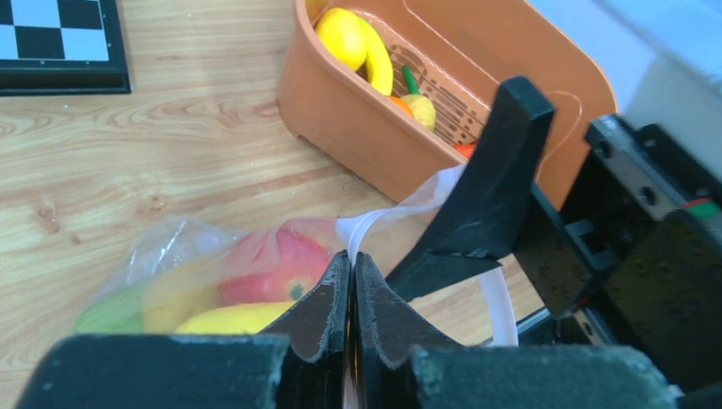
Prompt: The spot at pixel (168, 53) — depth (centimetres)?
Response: 46.8

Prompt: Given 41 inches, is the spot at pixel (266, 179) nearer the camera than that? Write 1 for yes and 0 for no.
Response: 1

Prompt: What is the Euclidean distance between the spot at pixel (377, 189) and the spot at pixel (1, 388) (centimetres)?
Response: 40.5

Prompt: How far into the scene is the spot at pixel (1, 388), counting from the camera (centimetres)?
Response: 31.6

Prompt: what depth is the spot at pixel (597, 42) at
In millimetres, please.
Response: 732

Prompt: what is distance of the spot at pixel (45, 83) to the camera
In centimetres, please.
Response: 38.9

